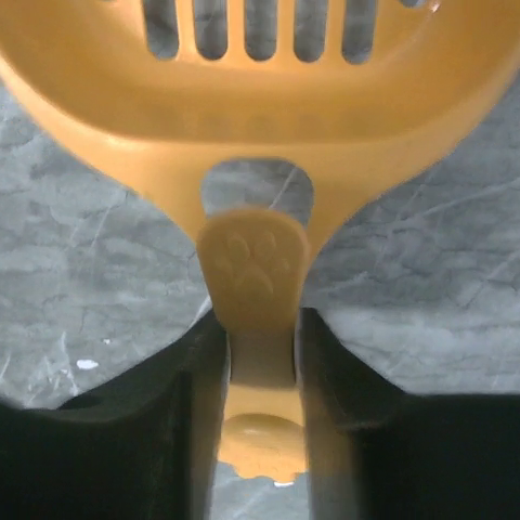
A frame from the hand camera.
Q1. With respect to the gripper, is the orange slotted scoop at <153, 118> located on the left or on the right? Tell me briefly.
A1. For alignment with the orange slotted scoop at <153, 118>, the direction of travel is left.

